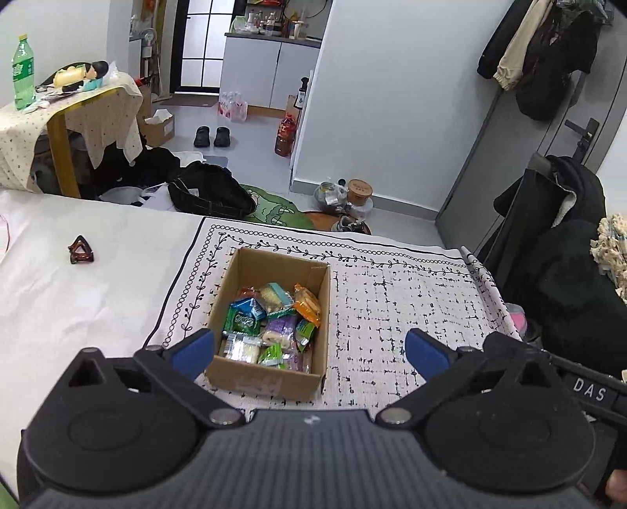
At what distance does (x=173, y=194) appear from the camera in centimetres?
104.0

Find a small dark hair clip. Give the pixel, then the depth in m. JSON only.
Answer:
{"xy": [81, 250], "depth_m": 0.455}

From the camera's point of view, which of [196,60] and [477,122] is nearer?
[477,122]

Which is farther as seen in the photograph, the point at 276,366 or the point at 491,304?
the point at 491,304

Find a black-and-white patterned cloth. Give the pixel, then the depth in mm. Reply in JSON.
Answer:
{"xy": [396, 305], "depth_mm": 529}

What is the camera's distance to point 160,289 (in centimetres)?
45.4

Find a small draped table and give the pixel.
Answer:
(71, 113)

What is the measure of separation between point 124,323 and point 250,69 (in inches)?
92.42

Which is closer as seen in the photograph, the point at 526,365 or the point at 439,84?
the point at 526,365

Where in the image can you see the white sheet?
(58,297)

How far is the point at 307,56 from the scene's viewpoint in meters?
1.921

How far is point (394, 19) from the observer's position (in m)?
0.897

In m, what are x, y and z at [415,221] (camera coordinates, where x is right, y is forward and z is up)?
(0.612, 1.613, 0.234)

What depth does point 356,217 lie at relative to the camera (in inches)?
56.63

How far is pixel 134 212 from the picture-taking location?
568mm

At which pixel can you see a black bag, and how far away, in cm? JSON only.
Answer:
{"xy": [211, 192], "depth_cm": 110.7}

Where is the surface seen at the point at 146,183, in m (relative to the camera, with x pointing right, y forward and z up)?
(-0.793, 1.215, 0.381)

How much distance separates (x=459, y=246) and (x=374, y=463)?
154.0 cm

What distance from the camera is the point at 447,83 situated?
1.081 metres

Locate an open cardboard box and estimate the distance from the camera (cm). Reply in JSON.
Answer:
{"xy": [270, 380], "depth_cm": 31.8}

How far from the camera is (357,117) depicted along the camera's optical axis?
1268 millimetres

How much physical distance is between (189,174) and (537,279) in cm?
121.5

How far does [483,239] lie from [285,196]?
40.10 inches
